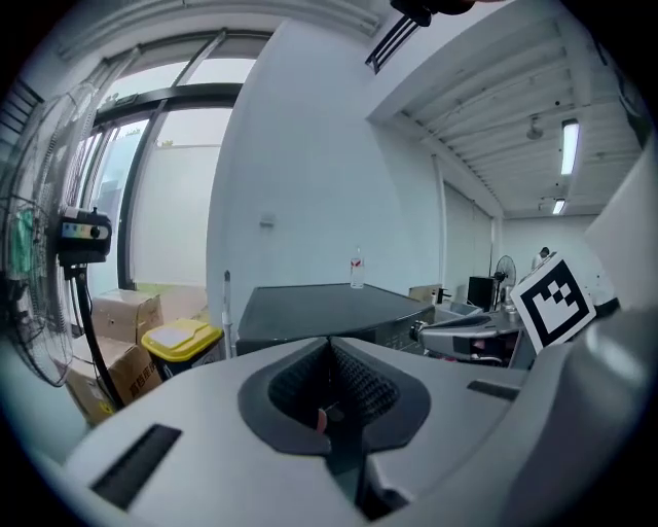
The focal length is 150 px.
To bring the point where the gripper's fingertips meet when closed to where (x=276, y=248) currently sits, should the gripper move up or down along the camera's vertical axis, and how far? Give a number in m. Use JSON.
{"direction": "up", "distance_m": 0.120}

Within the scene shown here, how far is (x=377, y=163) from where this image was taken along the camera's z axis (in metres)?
1.365

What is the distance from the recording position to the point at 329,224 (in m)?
1.190

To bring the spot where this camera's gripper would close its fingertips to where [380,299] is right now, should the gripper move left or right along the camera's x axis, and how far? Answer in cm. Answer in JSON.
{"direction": "right", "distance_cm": 21.0}

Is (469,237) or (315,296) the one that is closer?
(315,296)

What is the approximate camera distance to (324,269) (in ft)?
3.890

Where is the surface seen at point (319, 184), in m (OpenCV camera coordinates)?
(-0.063, -0.572, 1.148)

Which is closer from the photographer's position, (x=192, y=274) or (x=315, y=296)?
(x=315, y=296)

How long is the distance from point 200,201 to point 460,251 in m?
3.802

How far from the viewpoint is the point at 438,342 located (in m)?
0.153

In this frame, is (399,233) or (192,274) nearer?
(192,274)

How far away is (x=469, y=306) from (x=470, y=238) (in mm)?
2029

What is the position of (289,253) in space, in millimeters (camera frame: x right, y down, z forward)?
(-267, -32, 1082)

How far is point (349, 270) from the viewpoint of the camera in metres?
1.266

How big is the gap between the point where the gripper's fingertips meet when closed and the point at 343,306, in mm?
433

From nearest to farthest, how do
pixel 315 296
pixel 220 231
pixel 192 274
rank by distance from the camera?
pixel 315 296 → pixel 220 231 → pixel 192 274

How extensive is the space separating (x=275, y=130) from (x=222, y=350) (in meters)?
1.648

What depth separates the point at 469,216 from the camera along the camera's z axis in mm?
2600

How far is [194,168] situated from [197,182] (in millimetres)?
158

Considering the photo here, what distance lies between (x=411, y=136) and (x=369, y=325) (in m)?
2.295

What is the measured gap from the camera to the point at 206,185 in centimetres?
110.3

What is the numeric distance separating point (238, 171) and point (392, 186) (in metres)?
1.386

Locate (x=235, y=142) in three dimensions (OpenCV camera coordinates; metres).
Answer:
(-0.669, -0.848, 0.891)

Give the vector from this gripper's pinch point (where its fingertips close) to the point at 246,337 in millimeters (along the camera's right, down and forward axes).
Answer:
(-183, 118, 185)

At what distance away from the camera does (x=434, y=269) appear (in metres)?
1.748

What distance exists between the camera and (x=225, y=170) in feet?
2.892

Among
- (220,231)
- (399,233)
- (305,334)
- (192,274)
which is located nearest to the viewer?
(305,334)
